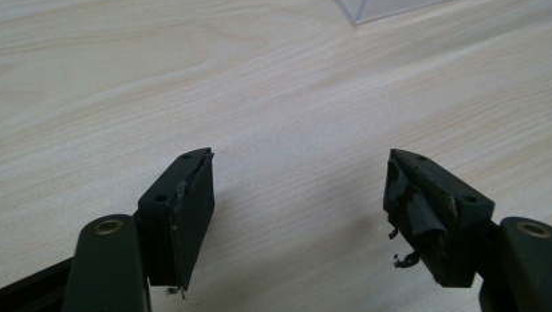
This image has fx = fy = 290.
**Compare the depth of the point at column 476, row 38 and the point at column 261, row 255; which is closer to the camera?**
The point at column 261, row 255

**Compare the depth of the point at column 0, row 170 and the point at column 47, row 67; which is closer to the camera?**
The point at column 0, row 170

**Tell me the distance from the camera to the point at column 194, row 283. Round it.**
11 cm

